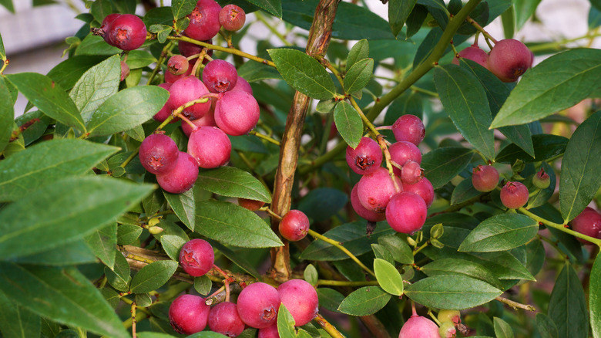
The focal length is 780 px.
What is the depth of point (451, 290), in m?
0.23
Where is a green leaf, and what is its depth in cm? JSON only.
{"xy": [451, 292], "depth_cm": 22.6}
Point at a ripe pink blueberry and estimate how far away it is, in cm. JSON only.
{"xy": [259, 305], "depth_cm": 21.8}
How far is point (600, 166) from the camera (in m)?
0.25
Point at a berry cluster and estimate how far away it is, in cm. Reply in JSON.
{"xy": [397, 187], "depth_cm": 23.0}
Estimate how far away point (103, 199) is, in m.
0.16
